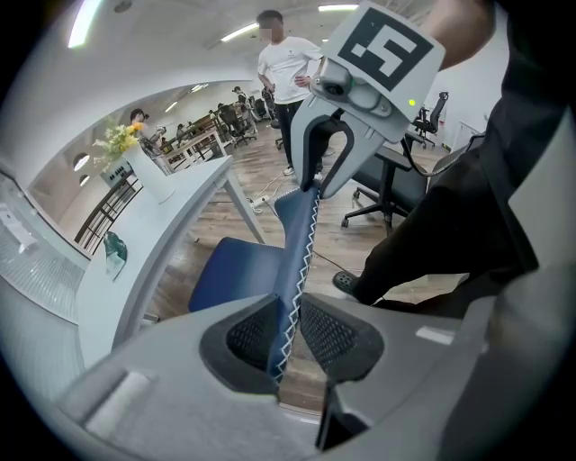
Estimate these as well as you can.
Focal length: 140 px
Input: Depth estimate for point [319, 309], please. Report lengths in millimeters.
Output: 79 mm
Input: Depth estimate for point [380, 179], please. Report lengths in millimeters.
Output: 629 mm
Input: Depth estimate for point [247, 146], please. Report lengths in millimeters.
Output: 2993 mm
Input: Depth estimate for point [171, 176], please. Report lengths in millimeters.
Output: 621 mm
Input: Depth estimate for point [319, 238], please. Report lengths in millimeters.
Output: 1056 mm
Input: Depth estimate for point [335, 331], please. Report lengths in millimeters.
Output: 61 mm
